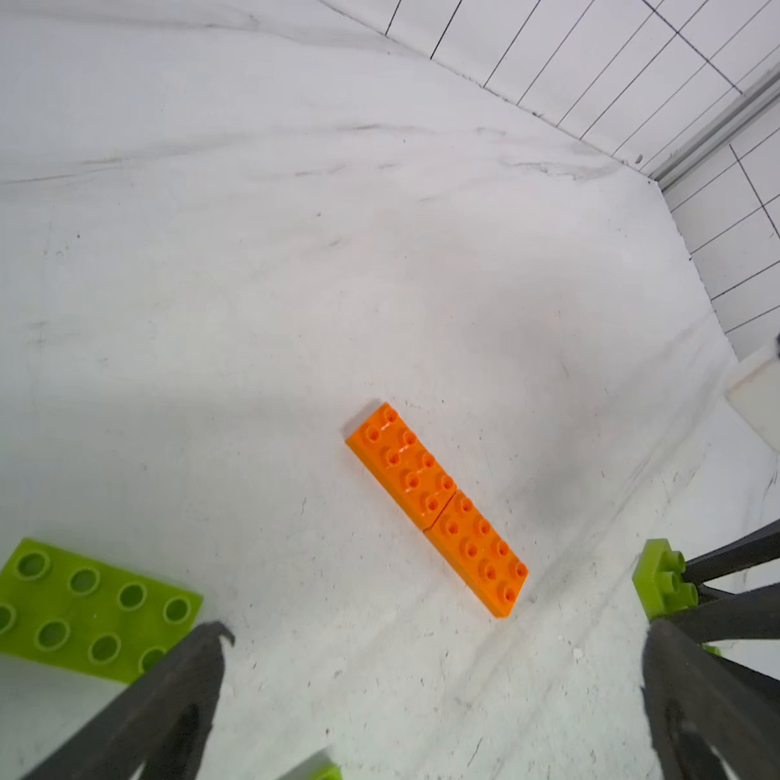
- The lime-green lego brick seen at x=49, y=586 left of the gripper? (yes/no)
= yes
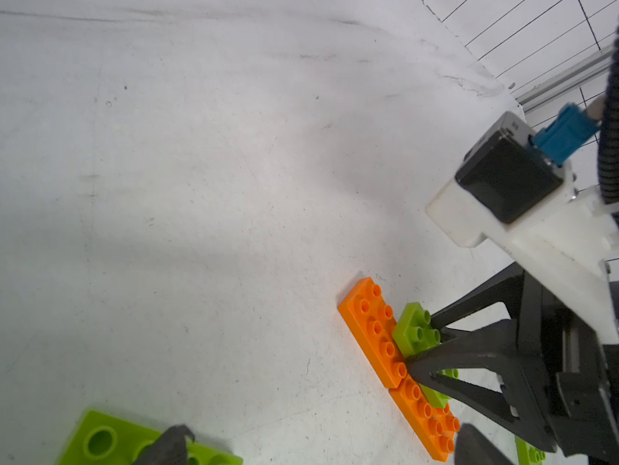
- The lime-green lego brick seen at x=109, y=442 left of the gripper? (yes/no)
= yes
